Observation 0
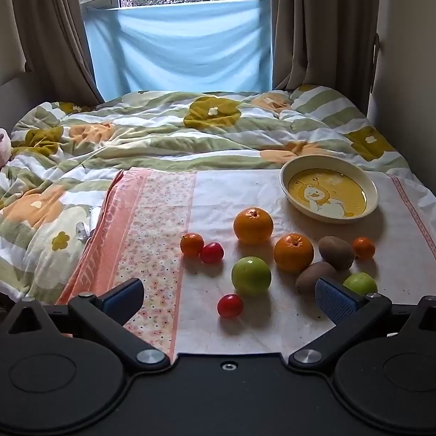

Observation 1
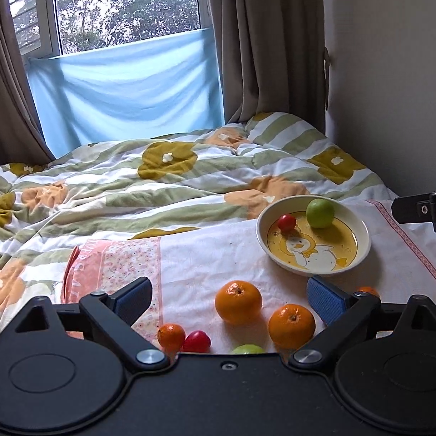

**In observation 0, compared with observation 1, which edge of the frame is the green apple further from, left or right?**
right

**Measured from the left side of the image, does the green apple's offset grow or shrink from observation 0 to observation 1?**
grow

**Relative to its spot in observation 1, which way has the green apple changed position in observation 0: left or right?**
left

